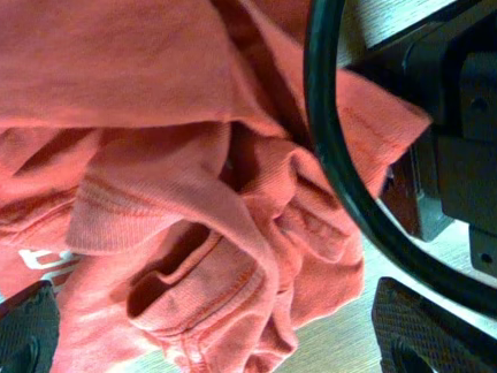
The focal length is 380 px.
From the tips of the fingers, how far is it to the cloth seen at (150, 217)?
approximately 5.5 centimetres
